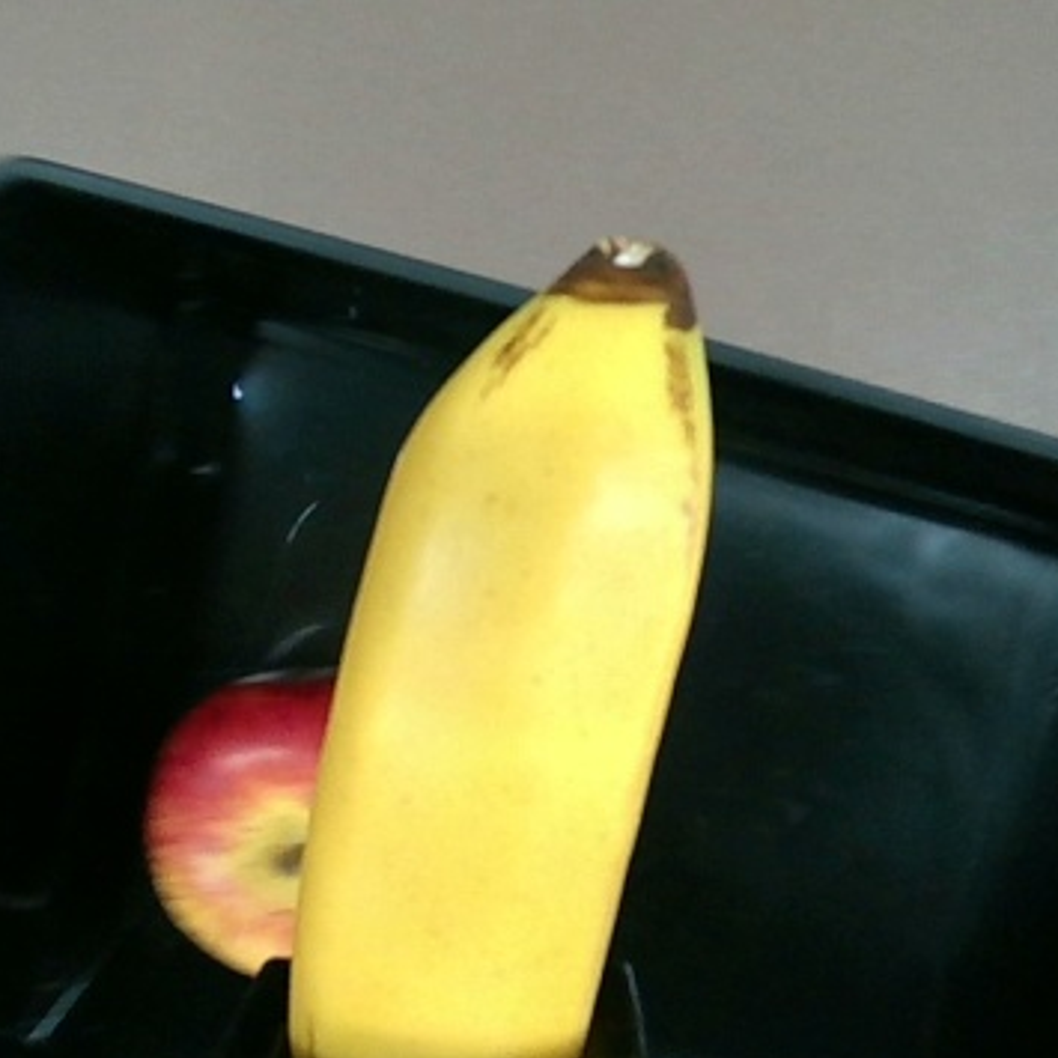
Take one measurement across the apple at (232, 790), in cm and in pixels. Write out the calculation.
Physical span ≈ 6.1 cm
Edge pixels: (207, 951), (251, 678)
Apparent span = √((251 - 207)² + (951 - 678)²) = 277 px
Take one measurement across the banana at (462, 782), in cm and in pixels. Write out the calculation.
Physical span ≈ 3.6 cm
Edge pixels: (322, 755), (638, 816)
Apparent span = √((638 - 322)² + (816 - 755)²) = 322 px
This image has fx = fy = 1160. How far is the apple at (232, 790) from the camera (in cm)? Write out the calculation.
Distance from the camera = focal length × physical span / apparent span = 1160 × 6.1 / 277 = 25.5 cm
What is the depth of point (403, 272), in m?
0.200
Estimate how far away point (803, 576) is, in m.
0.304
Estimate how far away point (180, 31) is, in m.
0.288
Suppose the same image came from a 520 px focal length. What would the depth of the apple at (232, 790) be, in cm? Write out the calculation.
Distance from the camera = focal length × physical span / apparent span = 520 × 6.1 / 277 = 11.5 cm
